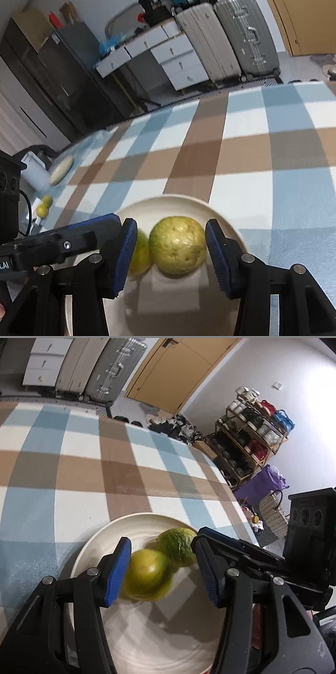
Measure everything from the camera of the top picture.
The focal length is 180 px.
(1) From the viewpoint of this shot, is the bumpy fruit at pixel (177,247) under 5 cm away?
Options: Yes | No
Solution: No
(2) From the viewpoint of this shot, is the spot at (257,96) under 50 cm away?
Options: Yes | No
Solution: Yes
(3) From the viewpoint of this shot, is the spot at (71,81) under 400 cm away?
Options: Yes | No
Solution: Yes
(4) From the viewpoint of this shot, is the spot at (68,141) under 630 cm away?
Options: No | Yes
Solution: Yes
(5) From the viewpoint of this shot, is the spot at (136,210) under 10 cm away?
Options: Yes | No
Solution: No
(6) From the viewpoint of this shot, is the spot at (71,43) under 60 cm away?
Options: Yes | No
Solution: No
